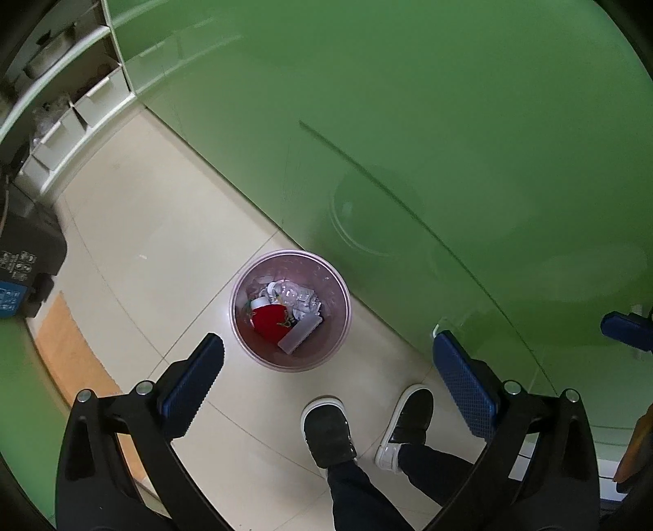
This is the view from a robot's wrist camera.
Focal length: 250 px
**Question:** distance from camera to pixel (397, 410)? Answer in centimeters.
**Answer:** The camera is 59.0 cm from pixel (397, 410).

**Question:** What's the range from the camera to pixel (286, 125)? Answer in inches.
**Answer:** About 10.2 in from the camera.

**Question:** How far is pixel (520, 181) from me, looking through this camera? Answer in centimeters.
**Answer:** About 12.6 cm from the camera.

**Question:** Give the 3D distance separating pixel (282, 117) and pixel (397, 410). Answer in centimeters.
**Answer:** Approximately 71.0 cm.

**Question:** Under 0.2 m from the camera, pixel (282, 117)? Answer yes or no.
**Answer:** No

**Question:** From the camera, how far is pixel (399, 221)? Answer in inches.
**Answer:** It's 10.4 in away.

